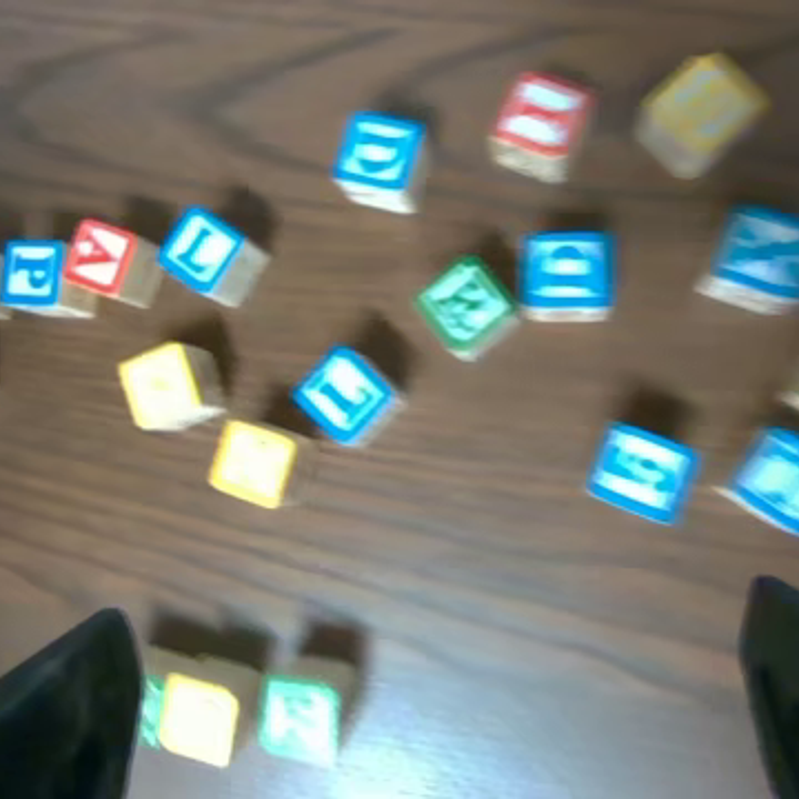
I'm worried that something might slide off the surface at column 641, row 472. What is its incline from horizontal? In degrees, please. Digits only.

4

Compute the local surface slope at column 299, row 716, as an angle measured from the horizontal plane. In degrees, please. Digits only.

2

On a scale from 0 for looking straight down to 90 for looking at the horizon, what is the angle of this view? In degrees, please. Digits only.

13

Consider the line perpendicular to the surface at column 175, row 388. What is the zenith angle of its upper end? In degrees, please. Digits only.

0

